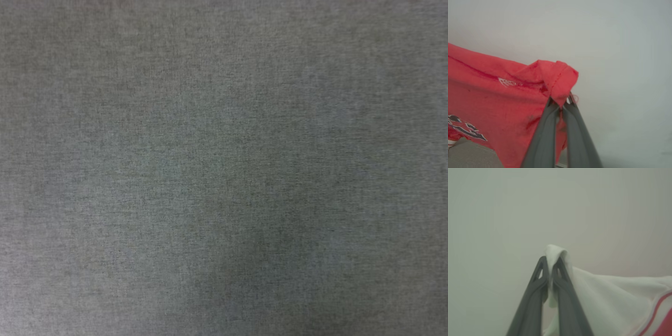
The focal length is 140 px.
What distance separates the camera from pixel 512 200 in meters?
0.304

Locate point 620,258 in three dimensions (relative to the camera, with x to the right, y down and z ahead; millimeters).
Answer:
(148, 16, 345)

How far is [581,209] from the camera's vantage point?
0.327 metres

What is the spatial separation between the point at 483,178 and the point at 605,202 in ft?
0.924

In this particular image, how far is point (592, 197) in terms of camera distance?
0.328 meters

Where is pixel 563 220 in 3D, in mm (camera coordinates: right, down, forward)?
(7, -75, 322)

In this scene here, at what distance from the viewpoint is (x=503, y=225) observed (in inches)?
12.02

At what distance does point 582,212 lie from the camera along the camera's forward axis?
1.076 feet

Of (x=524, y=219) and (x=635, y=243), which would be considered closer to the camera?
(x=524, y=219)

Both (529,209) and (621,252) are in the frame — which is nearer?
(529,209)

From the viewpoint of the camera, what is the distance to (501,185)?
300mm

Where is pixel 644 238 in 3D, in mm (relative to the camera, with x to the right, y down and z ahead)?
(215, -35, 358)

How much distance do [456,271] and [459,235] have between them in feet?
0.263

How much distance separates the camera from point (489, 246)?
304 mm

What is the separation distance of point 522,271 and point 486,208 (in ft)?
0.526

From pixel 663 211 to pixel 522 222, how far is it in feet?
1.147

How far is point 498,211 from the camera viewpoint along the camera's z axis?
30.2cm

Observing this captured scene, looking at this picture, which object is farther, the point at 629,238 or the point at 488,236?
the point at 629,238

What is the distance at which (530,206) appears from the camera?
0.310 m

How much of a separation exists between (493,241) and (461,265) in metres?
0.089

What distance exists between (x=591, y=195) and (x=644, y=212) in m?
0.139
